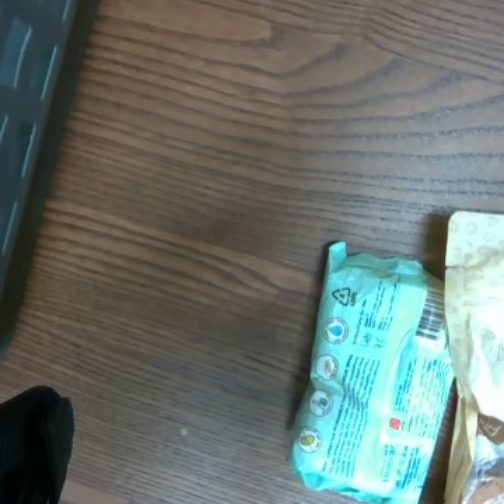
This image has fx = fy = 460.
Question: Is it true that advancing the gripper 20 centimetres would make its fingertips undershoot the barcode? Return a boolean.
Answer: False

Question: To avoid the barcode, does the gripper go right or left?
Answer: left

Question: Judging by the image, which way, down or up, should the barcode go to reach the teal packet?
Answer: down

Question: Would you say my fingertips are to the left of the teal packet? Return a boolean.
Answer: True

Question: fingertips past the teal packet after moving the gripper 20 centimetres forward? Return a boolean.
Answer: True

